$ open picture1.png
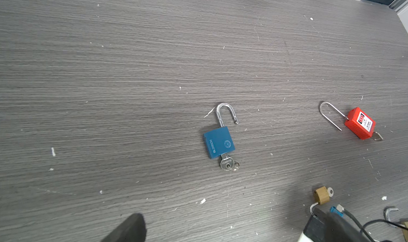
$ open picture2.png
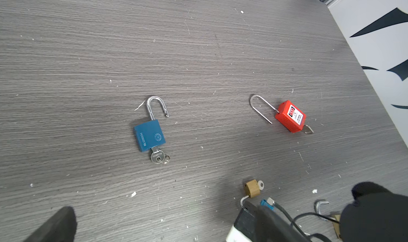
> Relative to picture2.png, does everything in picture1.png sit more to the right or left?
right
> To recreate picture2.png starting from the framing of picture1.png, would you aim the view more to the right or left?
right
